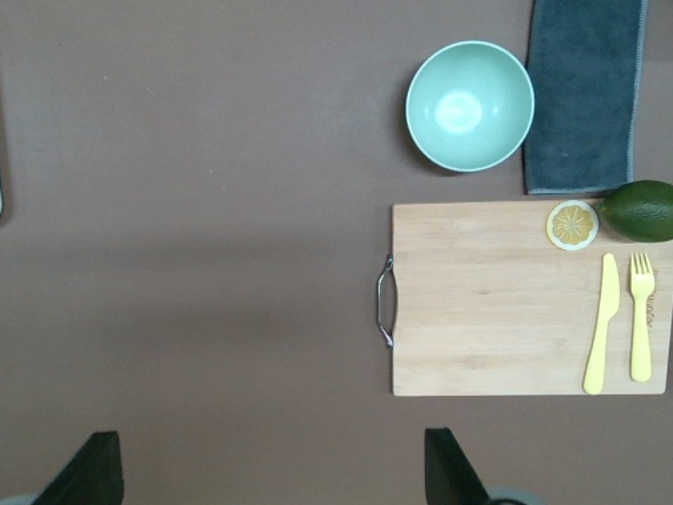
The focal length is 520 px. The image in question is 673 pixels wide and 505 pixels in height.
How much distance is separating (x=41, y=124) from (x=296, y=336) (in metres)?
0.398

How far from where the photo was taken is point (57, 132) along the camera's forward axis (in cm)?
59.3

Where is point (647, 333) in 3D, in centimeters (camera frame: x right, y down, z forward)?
(37.0, 9.7, 63.2)

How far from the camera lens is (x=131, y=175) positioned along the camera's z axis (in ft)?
1.976

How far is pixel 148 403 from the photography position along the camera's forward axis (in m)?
0.652

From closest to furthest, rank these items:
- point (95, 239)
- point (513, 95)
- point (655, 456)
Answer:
point (513, 95) → point (95, 239) → point (655, 456)

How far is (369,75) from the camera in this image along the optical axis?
58.6 centimetres

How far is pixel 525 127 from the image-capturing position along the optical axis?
55.6cm

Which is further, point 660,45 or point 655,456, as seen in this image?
point 655,456

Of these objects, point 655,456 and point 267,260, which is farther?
point 655,456

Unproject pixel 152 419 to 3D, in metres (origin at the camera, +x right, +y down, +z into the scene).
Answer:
(-0.239, 0.216, 0.655)

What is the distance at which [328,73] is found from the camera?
23.06 inches

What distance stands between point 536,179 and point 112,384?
1.899 ft

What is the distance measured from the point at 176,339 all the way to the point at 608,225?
53.4cm

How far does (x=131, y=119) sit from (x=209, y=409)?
0.372 metres

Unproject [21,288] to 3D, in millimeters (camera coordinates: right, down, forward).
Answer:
(-397, 45, 626)

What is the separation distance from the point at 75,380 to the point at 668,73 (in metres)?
0.798

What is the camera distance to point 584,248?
615mm

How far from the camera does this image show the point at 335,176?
1.986ft

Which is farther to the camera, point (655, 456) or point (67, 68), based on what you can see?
point (655, 456)

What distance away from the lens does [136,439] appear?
66.0 centimetres

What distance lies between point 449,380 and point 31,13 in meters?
0.659

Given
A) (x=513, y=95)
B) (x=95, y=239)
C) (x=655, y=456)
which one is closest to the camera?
(x=513, y=95)
